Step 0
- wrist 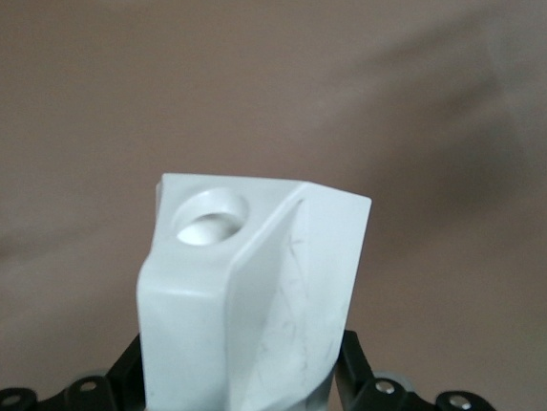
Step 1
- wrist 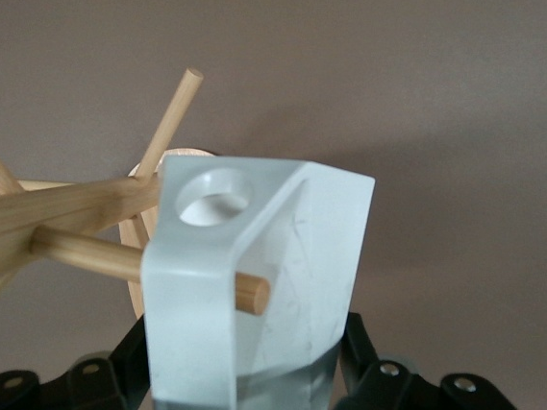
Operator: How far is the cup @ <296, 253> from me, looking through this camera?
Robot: 0.112 metres
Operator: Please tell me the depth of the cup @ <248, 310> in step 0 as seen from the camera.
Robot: 0.096 metres
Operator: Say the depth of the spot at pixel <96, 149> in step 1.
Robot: 0.360 metres
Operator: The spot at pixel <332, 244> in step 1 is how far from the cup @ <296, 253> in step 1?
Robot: 0.018 metres
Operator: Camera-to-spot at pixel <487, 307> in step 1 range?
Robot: 0.395 metres
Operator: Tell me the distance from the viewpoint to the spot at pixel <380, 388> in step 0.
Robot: 0.109 metres
